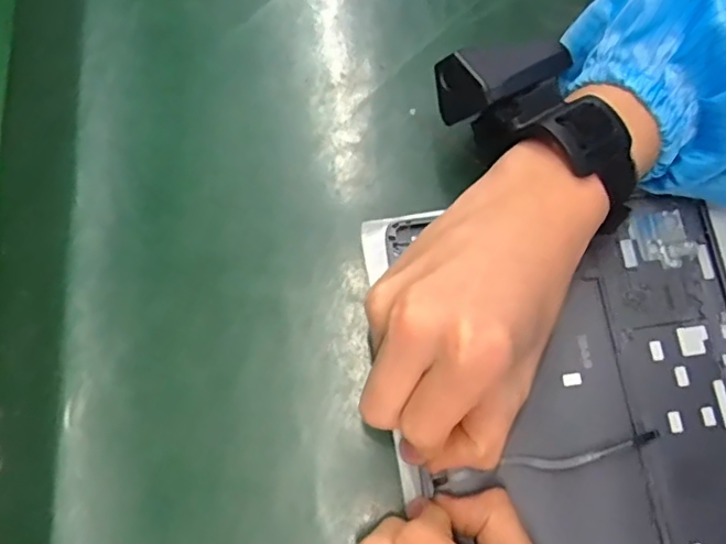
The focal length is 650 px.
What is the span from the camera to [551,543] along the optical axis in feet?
0.954

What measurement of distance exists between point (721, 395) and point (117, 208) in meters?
0.310

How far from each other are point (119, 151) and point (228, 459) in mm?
163

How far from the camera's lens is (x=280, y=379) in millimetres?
308

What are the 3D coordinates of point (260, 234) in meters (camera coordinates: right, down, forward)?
(-0.051, -0.019, 0.330)

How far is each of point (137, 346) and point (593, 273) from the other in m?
0.225

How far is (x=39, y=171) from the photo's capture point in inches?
13.33

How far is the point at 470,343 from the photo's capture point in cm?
22.4

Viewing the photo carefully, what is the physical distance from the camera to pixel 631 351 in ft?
1.021

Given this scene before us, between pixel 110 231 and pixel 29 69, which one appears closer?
pixel 110 231

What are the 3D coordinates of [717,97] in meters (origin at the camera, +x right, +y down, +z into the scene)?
(0.157, -0.077, 0.276)

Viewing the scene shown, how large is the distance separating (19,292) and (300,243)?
133mm

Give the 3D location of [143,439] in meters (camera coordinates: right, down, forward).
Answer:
(-0.097, 0.075, 0.297)

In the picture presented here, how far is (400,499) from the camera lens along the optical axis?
296mm

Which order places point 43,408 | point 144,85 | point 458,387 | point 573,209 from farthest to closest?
point 144,85 → point 43,408 → point 573,209 → point 458,387

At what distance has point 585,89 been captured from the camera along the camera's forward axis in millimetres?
308

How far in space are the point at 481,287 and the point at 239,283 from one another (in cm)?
13.1

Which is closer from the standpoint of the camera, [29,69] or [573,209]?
[573,209]

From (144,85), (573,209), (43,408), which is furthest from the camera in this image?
(144,85)

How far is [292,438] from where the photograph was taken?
0.301 metres

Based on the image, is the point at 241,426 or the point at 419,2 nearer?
the point at 241,426

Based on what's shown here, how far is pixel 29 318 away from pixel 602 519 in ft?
0.926

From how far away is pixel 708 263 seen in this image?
322 millimetres
